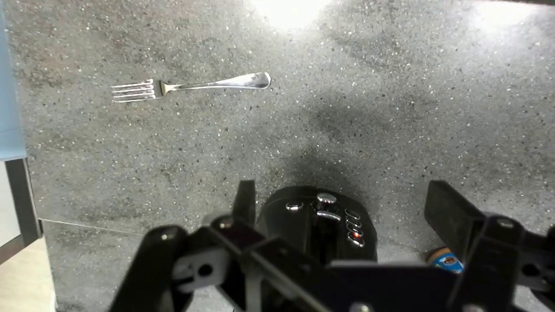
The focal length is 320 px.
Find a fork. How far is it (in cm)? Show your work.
Position in the image: (151, 89)
Endpoints: (112, 93), (270, 77)
Apparent span = sqrt((270 - 112)^2 + (93 - 77)^2) = 159 px
Actual span ≈ 20.9 cm
Distance = focal length * actual span / apparent span = 320 * 20.9 / 159 = 42.1 cm
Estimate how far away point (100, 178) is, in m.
0.460
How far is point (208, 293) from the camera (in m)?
0.523
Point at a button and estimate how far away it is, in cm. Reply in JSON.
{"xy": [349, 211], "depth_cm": 39.6}
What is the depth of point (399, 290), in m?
0.086
